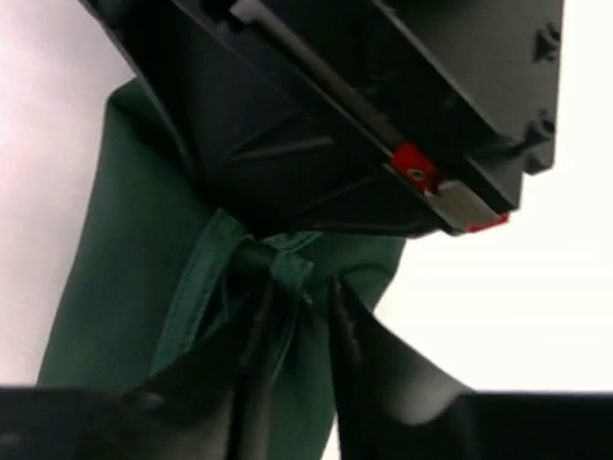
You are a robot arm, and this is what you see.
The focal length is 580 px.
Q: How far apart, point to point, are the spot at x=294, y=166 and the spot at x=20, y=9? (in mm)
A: 97 mm
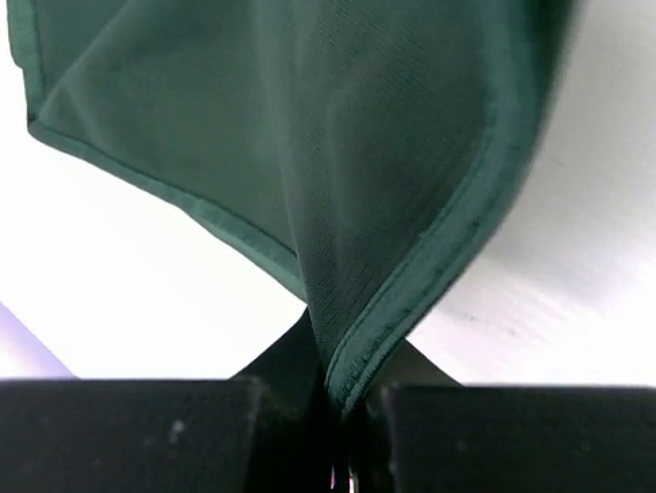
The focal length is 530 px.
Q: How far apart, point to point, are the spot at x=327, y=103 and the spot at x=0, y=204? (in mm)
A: 334 mm
